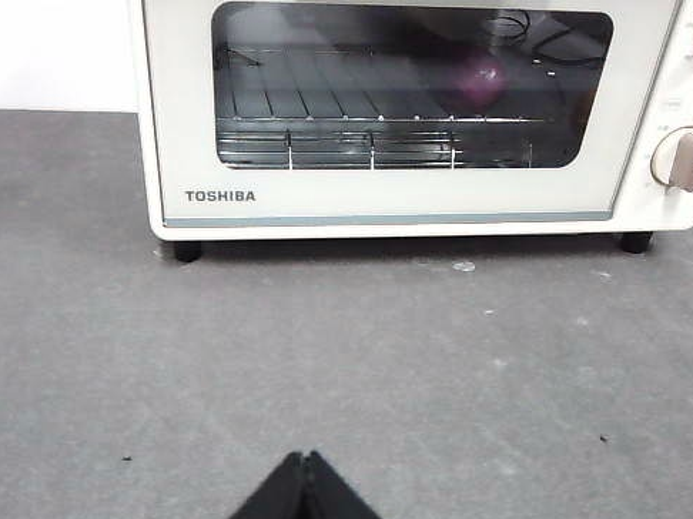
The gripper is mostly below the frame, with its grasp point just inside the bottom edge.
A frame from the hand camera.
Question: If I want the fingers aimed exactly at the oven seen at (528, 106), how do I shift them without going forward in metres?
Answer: 0.131 right; 0.068 up

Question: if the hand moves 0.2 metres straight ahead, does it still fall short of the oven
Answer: Yes.

